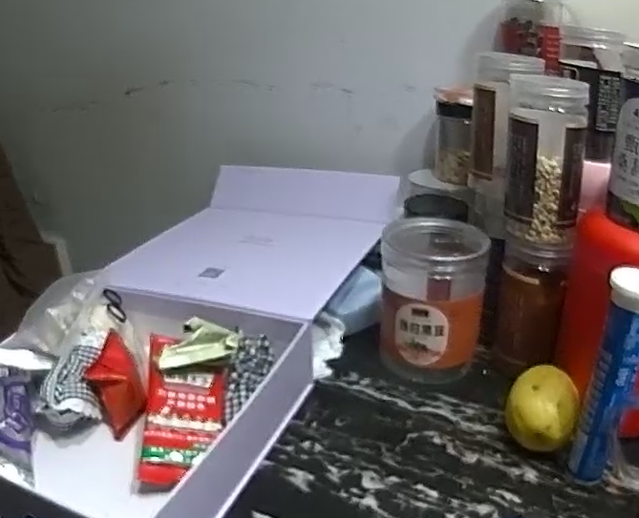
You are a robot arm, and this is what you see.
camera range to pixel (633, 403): 308 mm
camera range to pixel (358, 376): 468 mm
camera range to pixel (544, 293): 425 mm
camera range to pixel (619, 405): 317 mm
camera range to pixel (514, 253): 434 mm
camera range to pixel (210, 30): 708 mm
